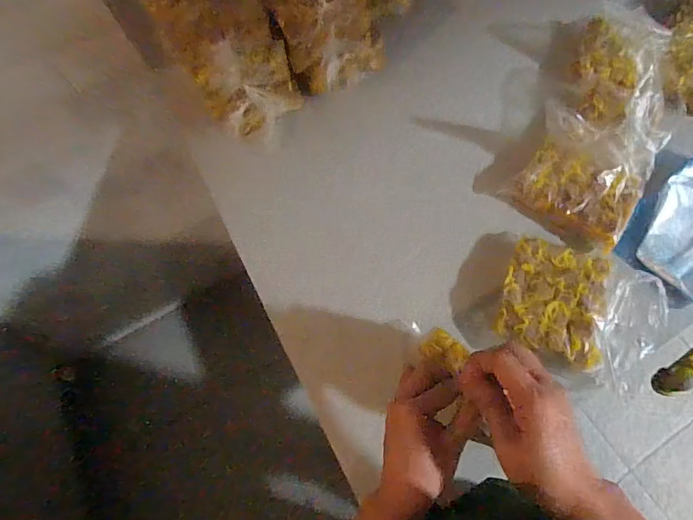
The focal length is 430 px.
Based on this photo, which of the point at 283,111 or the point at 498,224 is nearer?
the point at 498,224

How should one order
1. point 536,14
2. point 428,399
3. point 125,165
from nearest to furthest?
point 428,399, point 536,14, point 125,165

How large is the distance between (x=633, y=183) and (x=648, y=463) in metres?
0.982

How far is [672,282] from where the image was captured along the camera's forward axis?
50.3cm

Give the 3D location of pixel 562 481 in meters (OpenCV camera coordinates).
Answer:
(0.153, 0.155, 0.294)

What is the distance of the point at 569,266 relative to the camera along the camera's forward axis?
0.510 meters

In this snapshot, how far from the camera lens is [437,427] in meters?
0.374

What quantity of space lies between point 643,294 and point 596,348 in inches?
3.17

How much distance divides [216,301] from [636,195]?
1.144 m

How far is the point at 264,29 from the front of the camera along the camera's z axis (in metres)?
0.586

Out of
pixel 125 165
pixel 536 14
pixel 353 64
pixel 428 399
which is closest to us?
pixel 428 399

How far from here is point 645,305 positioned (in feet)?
1.505

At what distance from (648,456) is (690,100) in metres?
0.993

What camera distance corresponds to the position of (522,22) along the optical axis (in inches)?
34.04

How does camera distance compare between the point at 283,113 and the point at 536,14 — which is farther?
the point at 536,14

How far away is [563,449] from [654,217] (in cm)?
41.0

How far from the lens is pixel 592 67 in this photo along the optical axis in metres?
0.633

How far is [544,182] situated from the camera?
558mm

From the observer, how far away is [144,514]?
885 mm

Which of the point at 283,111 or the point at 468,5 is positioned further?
the point at 468,5

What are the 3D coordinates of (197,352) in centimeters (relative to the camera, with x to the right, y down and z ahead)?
(-43.5, 27.1, 132.6)

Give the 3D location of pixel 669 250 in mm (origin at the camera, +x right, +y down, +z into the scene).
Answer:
(428, -12, 524)

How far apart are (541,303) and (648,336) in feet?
0.425
